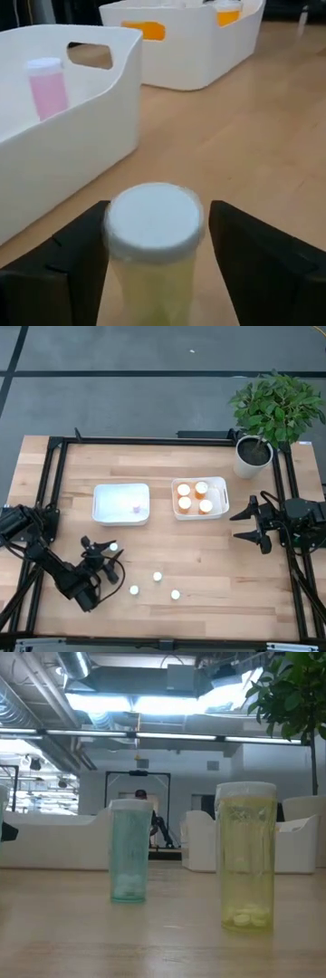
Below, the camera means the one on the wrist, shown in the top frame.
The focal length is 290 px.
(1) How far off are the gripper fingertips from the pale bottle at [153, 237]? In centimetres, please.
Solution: 3.4 centimetres.
